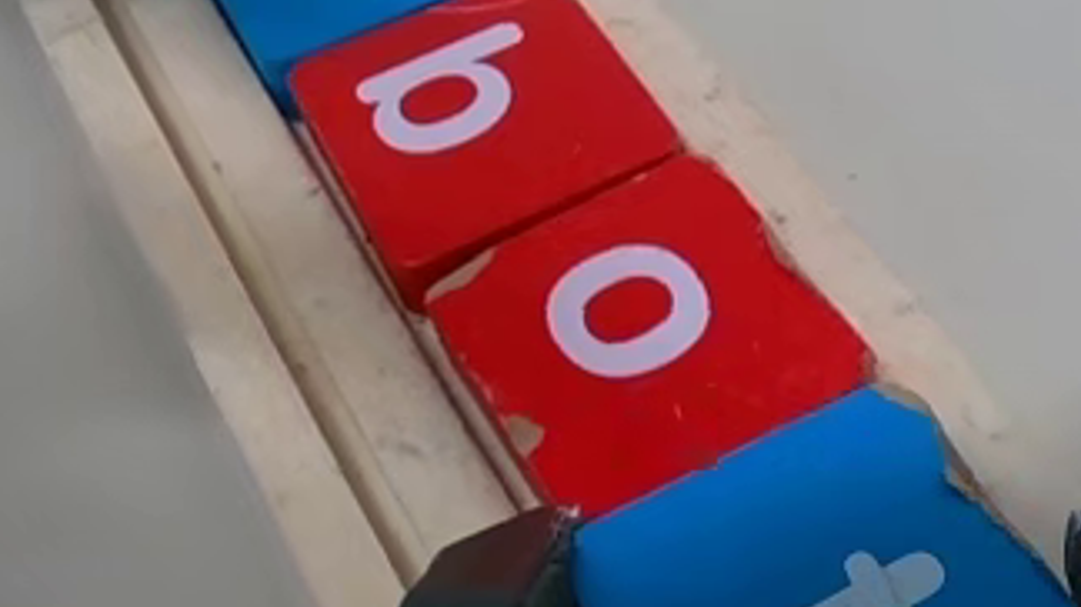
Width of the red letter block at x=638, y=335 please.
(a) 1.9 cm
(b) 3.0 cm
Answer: b
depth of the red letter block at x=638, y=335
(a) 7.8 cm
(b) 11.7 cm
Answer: b
